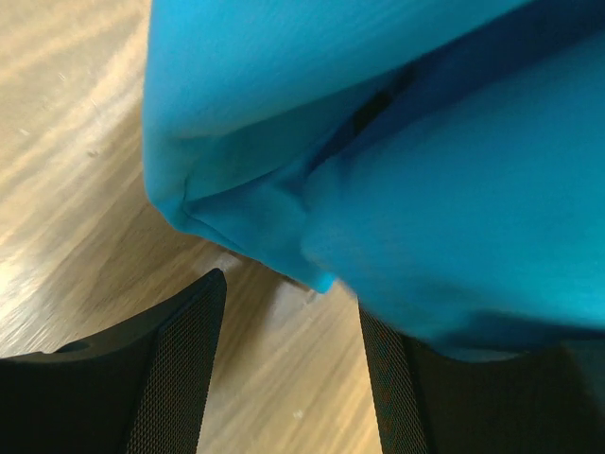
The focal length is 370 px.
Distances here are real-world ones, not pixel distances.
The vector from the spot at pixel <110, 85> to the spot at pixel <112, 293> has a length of 3.2 inches.
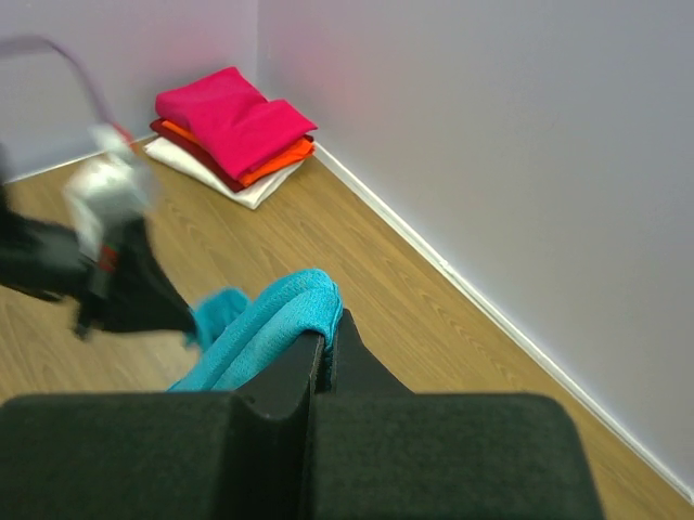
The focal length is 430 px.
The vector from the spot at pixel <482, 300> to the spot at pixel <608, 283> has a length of 8.7 inches.
